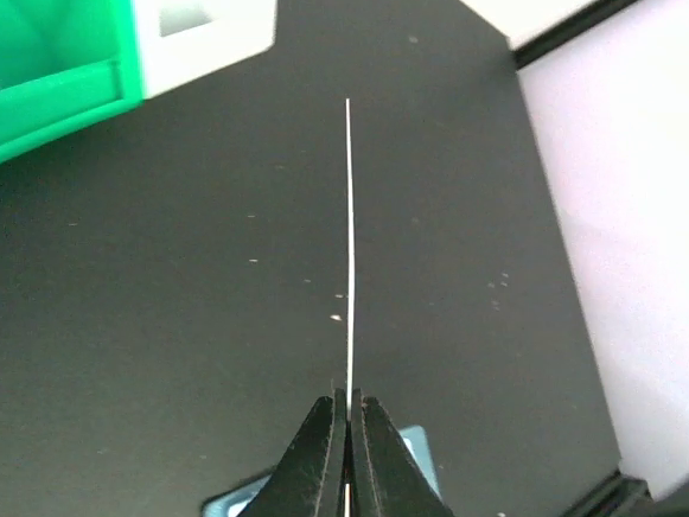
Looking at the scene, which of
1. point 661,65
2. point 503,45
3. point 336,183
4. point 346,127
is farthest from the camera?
point 503,45

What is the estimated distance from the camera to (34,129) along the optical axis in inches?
8.43

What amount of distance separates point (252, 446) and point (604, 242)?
67.6cm

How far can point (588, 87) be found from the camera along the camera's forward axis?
775mm

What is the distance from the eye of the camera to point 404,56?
54.4cm

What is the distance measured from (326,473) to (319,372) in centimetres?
27.0

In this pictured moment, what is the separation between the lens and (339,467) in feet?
0.226

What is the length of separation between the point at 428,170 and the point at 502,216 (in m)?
0.150

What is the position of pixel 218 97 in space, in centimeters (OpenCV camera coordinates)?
(-9.1, -11.7, 33.7)

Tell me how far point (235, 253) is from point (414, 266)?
0.628 ft

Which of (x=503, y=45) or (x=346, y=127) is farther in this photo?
(x=503, y=45)

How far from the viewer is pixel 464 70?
647mm

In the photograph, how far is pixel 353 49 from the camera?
476mm

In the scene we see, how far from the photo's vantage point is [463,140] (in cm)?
58.4

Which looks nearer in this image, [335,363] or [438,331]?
[335,363]

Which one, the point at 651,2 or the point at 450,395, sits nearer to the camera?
the point at 450,395

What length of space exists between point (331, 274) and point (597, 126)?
62.6 cm

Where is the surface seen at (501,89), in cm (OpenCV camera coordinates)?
(24.4, -26.3, 72.2)

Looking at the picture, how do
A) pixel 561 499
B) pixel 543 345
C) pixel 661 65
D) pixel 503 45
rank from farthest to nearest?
pixel 503 45
pixel 661 65
pixel 543 345
pixel 561 499

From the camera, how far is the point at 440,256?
18.78 inches

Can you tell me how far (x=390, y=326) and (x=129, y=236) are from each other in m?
0.218

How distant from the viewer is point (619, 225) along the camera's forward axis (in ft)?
2.387

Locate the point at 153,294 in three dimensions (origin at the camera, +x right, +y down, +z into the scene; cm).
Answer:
(-10.9, 2.1, 26.5)
